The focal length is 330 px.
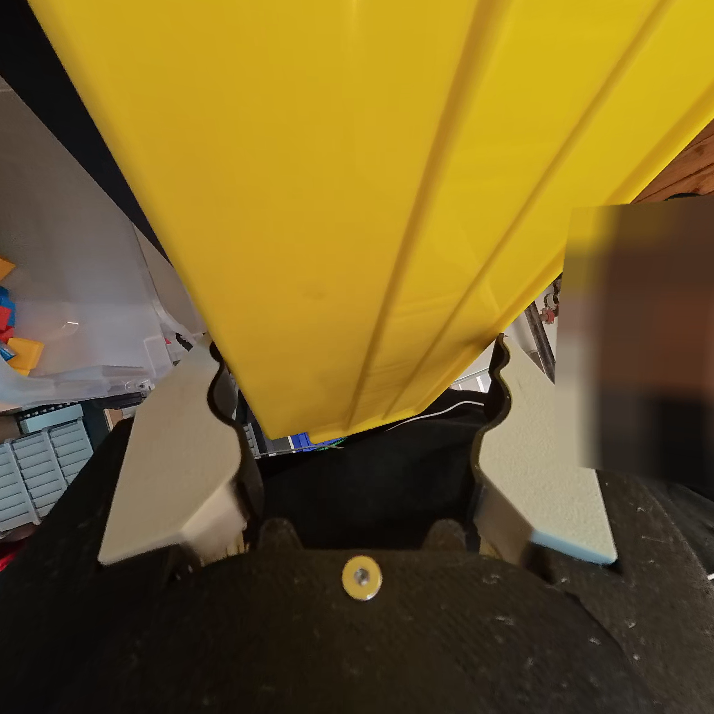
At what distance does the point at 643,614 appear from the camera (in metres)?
0.049

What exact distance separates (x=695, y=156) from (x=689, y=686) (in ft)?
8.162

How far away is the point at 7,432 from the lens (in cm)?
67.2

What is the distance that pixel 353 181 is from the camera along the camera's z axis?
0.225 feet

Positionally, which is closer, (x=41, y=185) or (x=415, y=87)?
(x=415, y=87)

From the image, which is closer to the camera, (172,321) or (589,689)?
(589,689)

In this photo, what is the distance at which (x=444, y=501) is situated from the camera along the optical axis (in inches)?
8.52

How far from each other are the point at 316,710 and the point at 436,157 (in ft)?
0.299

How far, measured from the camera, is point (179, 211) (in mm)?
65

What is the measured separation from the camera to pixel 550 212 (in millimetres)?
85

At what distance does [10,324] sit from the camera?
1.550ft

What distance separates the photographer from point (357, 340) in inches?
4.56

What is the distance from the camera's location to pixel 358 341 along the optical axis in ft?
0.380

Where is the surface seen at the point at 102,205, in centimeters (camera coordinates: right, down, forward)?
(-41.4, -24.9, 54.9)

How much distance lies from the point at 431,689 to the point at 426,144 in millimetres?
87

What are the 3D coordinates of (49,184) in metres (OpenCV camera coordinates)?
(-0.473, -0.269, 0.522)

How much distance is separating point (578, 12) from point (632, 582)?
9.3cm

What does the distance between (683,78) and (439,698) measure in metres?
0.117

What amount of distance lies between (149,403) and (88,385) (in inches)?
10.95

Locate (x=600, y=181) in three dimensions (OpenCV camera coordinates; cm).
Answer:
(6.2, -4.5, 8.1)

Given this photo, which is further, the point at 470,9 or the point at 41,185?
the point at 41,185
